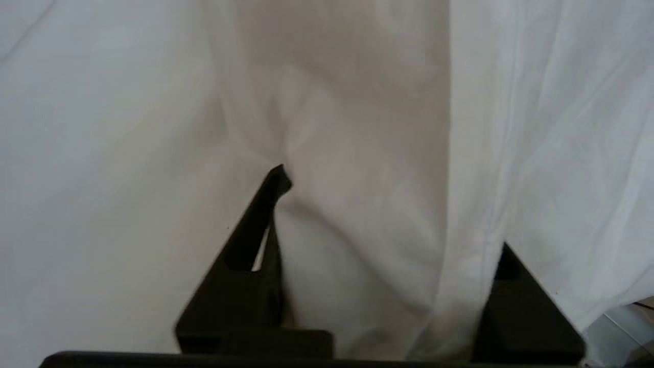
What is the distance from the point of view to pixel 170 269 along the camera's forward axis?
0.158 m

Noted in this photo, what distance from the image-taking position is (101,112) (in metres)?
0.161

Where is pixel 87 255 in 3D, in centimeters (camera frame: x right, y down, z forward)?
(-10.8, 3.0, 14.9)

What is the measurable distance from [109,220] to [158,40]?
91mm

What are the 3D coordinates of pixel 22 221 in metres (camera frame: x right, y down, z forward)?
(-0.140, 0.015, 0.152)

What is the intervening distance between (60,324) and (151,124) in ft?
0.313

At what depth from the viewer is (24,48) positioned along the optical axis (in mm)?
164

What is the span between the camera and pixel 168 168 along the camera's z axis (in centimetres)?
15.9

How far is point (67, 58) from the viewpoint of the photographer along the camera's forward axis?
16.3 cm

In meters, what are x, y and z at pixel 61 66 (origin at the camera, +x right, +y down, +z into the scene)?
(-0.131, -0.061, 0.162)

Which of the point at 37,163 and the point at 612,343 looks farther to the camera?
the point at 612,343

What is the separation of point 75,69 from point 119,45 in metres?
0.024

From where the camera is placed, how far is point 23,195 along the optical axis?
15.4 cm

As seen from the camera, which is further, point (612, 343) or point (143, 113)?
point (612, 343)

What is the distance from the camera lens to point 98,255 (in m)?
0.150

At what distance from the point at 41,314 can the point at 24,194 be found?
0.056 m

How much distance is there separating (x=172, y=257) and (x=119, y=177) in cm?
4.6

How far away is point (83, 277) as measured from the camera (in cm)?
14.7

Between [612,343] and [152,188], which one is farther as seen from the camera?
[612,343]

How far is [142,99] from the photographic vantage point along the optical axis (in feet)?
0.532

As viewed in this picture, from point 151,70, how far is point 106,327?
0.399 ft
